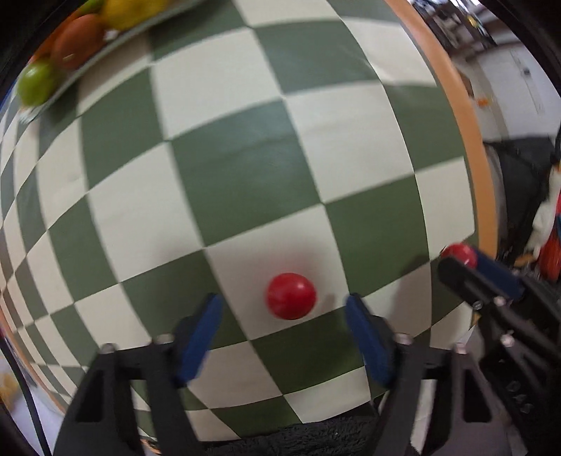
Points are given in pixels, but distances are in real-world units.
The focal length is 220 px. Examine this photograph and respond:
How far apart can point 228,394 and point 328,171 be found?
0.22 m

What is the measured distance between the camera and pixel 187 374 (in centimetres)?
5.9

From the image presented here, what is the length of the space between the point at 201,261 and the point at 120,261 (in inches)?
2.88

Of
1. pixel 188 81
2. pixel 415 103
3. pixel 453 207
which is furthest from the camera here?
pixel 453 207

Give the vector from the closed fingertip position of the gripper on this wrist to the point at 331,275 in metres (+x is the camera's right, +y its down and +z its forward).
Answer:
(0.038, -0.006, 0.028)

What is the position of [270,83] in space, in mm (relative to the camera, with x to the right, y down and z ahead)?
(-9, -114, 128)

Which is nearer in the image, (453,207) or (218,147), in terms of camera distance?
(218,147)

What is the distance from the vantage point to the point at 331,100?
0.14 metres

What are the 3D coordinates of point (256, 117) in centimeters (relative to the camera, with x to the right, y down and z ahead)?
(-1.8, -8.4, 13.2)

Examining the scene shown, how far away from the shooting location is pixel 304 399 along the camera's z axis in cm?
18.0

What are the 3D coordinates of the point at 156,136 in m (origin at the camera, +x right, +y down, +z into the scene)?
(-0.092, -0.074, 0.125)

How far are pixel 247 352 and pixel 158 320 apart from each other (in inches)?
3.17

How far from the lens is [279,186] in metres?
0.14

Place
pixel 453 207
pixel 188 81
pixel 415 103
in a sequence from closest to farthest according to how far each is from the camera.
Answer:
pixel 188 81 < pixel 415 103 < pixel 453 207

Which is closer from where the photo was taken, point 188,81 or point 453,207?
point 188,81

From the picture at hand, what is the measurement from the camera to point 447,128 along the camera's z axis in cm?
14.9

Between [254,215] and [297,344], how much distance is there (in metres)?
0.11

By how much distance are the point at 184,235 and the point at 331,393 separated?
0.21 m

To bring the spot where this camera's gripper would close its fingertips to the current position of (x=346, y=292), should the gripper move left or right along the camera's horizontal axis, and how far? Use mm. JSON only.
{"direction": "right", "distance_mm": 52}

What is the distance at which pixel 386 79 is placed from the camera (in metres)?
0.14

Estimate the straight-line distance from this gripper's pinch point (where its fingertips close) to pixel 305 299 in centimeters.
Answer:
2.0

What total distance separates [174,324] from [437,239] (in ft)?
0.82

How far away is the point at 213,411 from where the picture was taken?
0.17 m

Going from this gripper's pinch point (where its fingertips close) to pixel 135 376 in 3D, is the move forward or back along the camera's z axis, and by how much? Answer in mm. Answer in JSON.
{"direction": "back", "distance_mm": 77}

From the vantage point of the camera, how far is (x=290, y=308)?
0.457 feet

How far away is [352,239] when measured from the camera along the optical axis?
15.6 cm

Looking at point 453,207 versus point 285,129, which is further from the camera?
point 453,207
